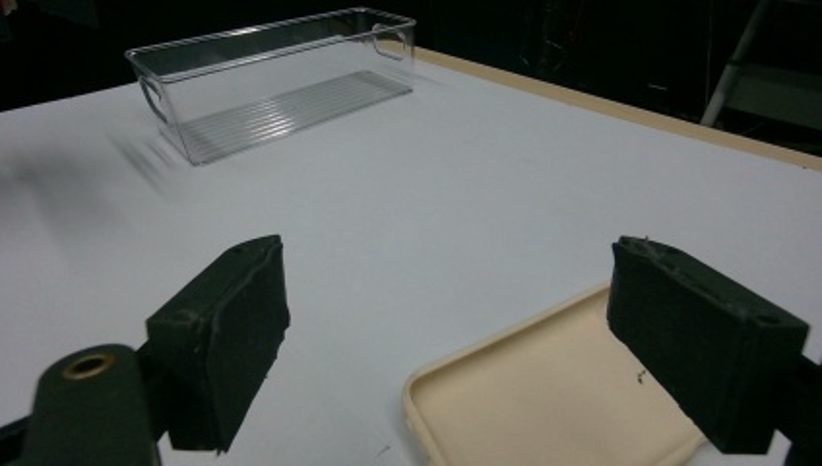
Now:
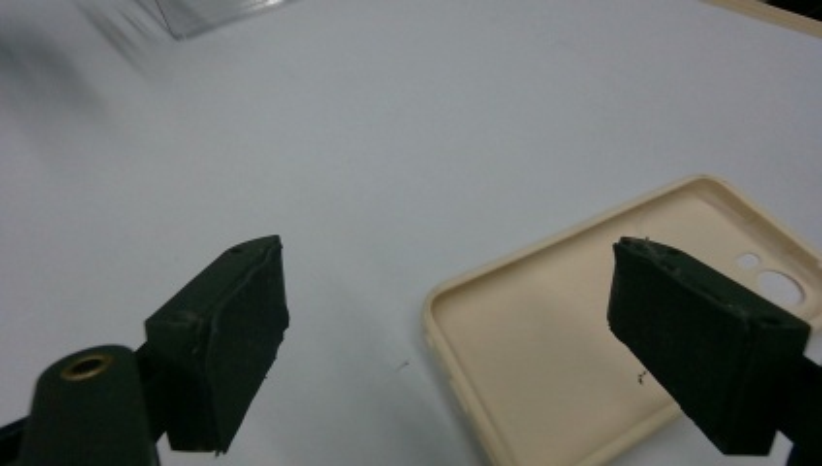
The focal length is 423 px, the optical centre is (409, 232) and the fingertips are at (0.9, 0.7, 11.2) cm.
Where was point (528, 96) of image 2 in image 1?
[501, 201]
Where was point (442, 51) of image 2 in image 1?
[426, 167]
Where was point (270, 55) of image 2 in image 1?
[276, 175]
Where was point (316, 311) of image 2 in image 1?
[297, 389]
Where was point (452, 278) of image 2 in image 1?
[430, 363]
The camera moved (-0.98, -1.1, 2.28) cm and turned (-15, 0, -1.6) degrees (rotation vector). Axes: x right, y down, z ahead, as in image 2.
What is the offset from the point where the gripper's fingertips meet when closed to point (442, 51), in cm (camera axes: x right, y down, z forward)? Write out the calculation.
In image 1: (426, 167)
Lens distortion: small, but there's too little parallax to triangulate reliably
Depth ≈ 29.3 cm
Right of the camera = (x - centre x) × depth / focal length = (442 - 409) × 29.3 / 423 = 2.3 cm
Down from the camera = (y - centre y) × depth / focal length = (51 - 232) × 29.3 / 423 = -12.5 cm
From the fingertips = (right, down, depth) - fingertips = (2.3, -12.5, 29.3) - (0.9, 0.7, 11.2) = (1.4, -13.2, 18.1) cm
Between the fingers? no
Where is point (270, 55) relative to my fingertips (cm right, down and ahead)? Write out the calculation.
In image 1: (276, 175)
Lens distortion: small
Corrected for the turn = (276, 175) rotated by (15, 0, 1.6) degrees = (269, 51)
Disparity in y = 51 - 55 = -4 px, too small to triangulate
Depth ≈ 28.9 cm
Right of the camera = (x - centre x) × depth / focal length = (270 - 409) × 28.9 / 423 = -9.5 cm
Down from the camera = (y - centre y) × depth / focal length = (55 - 232) × 28.9 / 423 = -12.1 cm
From the fingertips = (right, down, depth) - fingertips = (-9.5, -12.1, 28.9) - (0.9, 0.7, 11.2) = (-10.4, -12.8, 17.7) cm
Between the fingers? no
